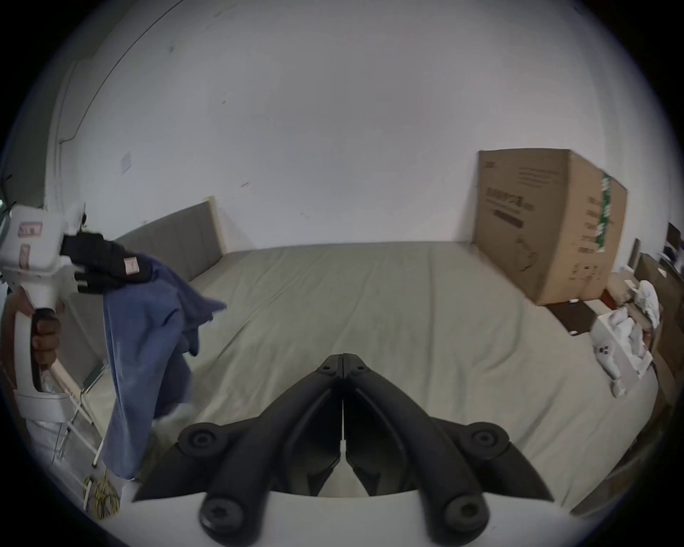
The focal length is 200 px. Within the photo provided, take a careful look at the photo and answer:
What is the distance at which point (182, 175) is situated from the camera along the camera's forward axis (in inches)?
38.54

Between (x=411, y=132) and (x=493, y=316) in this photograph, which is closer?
(x=493, y=316)

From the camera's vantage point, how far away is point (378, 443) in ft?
0.201

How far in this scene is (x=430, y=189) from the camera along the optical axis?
890mm

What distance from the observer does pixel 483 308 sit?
48.8 centimetres

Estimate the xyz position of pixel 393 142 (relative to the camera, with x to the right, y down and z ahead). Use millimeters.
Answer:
(242, -623, 808)

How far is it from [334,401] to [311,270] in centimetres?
73.5

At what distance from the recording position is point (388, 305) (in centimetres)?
56.1

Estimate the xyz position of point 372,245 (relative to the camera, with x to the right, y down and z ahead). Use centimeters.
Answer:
(15.1, -14.0, 99.7)

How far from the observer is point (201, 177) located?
3.223 ft

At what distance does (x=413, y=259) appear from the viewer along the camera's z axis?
0.813 meters

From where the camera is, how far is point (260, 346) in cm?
45.6

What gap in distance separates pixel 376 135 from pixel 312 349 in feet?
3.057

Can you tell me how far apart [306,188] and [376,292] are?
669 millimetres

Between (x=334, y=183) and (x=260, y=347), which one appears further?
(x=334, y=183)

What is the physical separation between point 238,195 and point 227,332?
854 mm

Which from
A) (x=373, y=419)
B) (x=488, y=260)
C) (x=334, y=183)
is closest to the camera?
(x=373, y=419)

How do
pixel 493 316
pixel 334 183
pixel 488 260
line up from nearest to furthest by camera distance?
pixel 493 316 → pixel 488 260 → pixel 334 183

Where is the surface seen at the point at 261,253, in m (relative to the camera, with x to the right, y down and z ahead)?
(-0.447, -0.117, 1.068)

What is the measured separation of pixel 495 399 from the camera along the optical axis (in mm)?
259

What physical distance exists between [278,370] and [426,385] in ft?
0.996

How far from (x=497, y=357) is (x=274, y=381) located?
0.490 m

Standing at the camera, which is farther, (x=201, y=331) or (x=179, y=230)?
(x=179, y=230)
